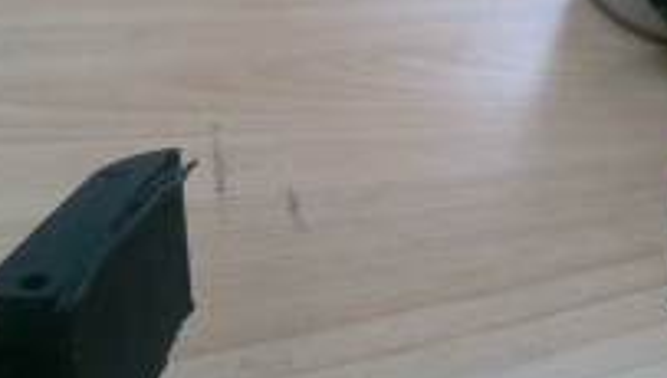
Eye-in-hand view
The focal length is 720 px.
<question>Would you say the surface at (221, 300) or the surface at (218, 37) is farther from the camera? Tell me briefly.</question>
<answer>Farther: the surface at (218, 37)</answer>
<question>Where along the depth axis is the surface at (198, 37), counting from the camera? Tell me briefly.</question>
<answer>Looks like 26.4 cm.</answer>
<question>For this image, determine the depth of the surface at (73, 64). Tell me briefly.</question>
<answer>About 25.0 cm.</answer>
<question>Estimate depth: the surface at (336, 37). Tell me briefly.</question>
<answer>Around 27.0 cm.</answer>
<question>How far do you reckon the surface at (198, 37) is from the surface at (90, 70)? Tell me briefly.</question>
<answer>roughly 4.1 cm</answer>
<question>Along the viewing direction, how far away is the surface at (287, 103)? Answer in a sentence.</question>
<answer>It's roughly 24.4 cm from the lens.</answer>
